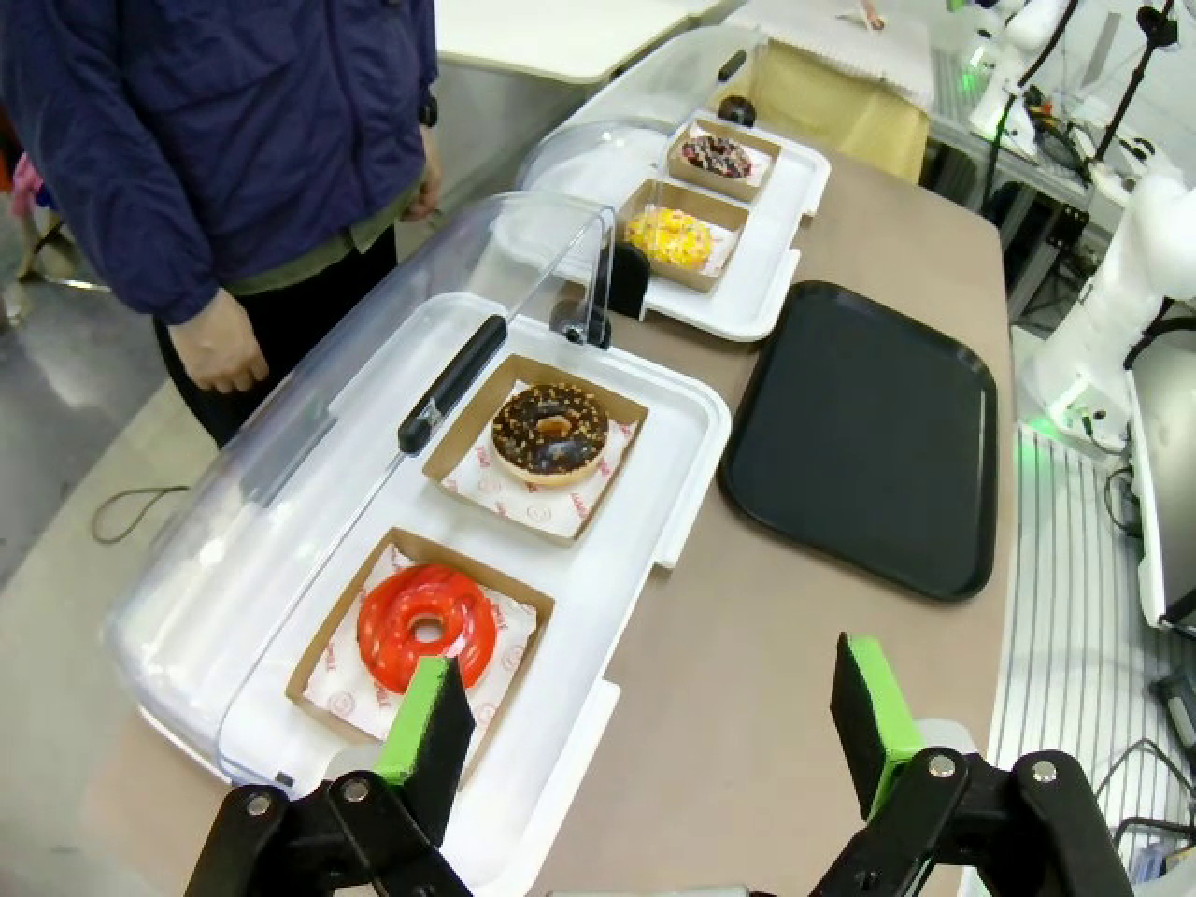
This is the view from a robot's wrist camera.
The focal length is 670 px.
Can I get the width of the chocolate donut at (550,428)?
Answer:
91 millimeters
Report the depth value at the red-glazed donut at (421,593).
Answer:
431 millimeters
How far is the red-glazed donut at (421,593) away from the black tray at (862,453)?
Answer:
407 millimeters
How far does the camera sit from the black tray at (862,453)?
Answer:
596 millimeters
